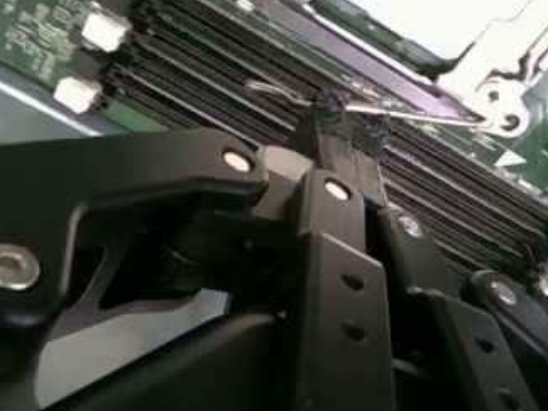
> Estimate depth: the point at (169,127). Give it in centimeters. Answer in JSON.
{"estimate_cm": 19.4}
> i need the depth for the point at (472,2)
Give it in centimeters. Answer in JSON.
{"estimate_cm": 15.9}
> How far back from the lens is the point at (372,109)? Give it in centimeters. Answer in JSON.
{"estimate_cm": 18.5}
> From where the camera is, is the point at (271,26) the more distant one compared to the point at (16,222)? Answer in JSON.
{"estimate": true}
> Where along the depth axis is the point at (425,217), counting from the camera? Give it in centimeters. Answer in JSON.
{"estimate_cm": 20.6}
> Roughly how far is the point at (271,26) from the point at (169,127) in the actual scene? Give it in centimeters. Answer in JSON.
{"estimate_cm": 4.3}
> Where along the depth axis is the point at (266,117), counting from the camera? Give it in centimeters. Answer in JSON.
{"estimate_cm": 19.0}
